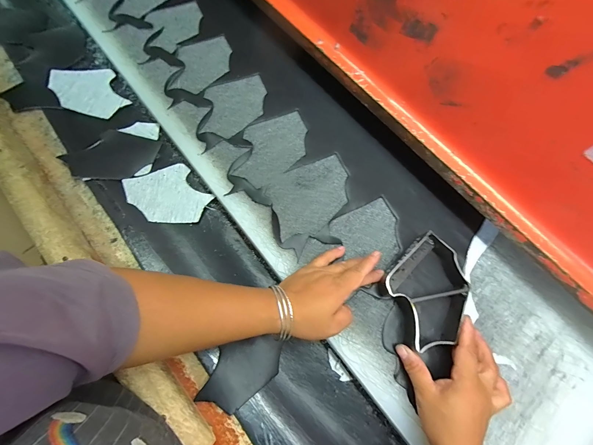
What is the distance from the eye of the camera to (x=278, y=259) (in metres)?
0.390

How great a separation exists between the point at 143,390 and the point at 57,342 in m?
0.186

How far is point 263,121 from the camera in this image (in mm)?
458

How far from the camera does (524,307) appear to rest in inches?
15.29

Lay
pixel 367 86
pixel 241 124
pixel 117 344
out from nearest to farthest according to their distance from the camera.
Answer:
pixel 117 344 → pixel 367 86 → pixel 241 124

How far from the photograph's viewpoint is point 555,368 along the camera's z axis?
0.367 meters

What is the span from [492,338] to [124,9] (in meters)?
0.810

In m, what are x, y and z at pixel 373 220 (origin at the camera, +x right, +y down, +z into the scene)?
(0.117, -0.004, 0.417)

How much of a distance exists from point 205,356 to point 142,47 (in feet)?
1.718

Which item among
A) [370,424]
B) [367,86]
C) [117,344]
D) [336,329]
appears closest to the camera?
[117,344]

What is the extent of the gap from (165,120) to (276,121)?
0.595ft

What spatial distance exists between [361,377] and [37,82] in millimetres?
709

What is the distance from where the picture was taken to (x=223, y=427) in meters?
0.337

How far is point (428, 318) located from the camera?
379 millimetres

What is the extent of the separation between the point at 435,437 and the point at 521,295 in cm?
24.0

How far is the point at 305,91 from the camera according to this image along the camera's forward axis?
1.621 ft

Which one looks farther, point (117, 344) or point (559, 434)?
point (559, 434)

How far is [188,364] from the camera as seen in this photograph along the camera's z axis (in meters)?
0.357

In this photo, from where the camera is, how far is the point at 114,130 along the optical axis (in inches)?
18.42

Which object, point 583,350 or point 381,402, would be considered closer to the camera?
point 381,402

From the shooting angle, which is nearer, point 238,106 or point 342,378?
point 342,378

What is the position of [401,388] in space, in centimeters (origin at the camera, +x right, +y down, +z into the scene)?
(13.2, 20.9, 34.6)

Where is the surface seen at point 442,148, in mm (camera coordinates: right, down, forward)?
(201, -101, 377)
